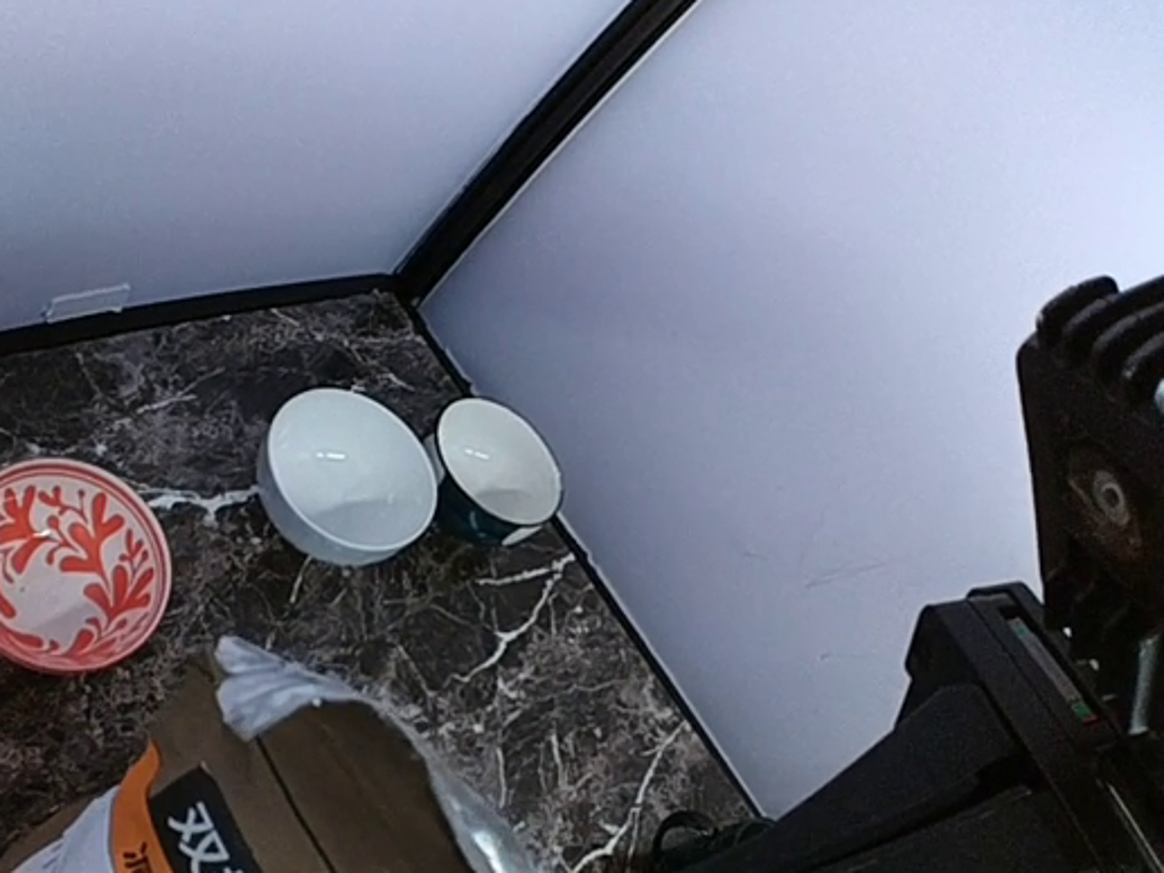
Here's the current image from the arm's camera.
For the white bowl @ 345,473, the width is 11 centimetres.
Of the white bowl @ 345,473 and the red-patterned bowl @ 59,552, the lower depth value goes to the red-patterned bowl.
